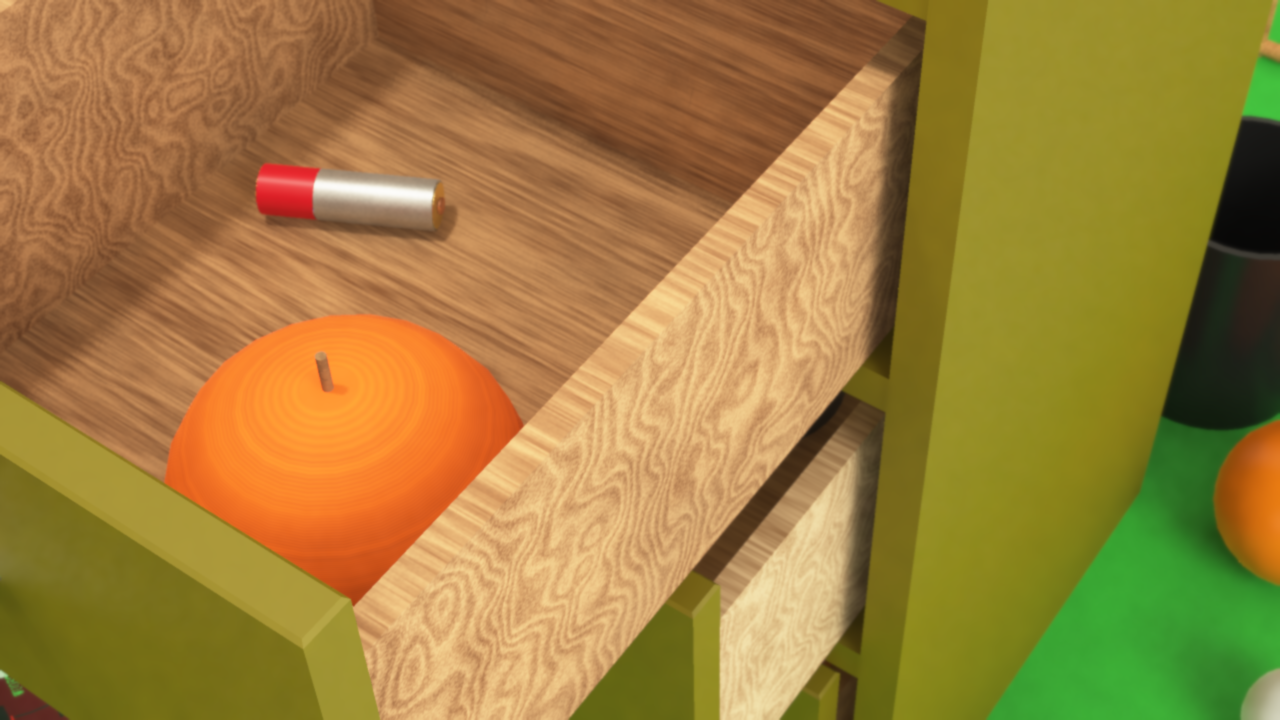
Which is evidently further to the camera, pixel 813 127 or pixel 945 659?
pixel 945 659

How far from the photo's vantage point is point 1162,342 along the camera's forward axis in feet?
2.389

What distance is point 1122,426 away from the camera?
0.734m

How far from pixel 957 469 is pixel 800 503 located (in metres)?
0.052

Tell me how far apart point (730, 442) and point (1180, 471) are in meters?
0.431

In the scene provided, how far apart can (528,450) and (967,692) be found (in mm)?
370

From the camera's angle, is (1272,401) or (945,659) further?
(1272,401)

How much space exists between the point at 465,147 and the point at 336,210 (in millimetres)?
47

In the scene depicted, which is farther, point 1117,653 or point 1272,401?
point 1272,401

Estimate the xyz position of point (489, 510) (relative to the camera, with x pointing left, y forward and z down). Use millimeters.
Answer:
(28, 371, 28)

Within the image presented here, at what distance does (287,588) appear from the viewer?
33.4 cm

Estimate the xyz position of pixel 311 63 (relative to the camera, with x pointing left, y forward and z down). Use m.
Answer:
(0.096, 0.581, -0.087)

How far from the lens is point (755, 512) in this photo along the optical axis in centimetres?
64.5

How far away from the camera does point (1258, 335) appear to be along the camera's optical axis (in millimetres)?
804

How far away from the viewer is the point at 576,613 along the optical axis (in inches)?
16.77

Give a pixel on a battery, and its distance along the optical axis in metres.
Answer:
(350, 197), 0.540 metres

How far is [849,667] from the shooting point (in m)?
0.621

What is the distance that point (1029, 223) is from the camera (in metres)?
0.508
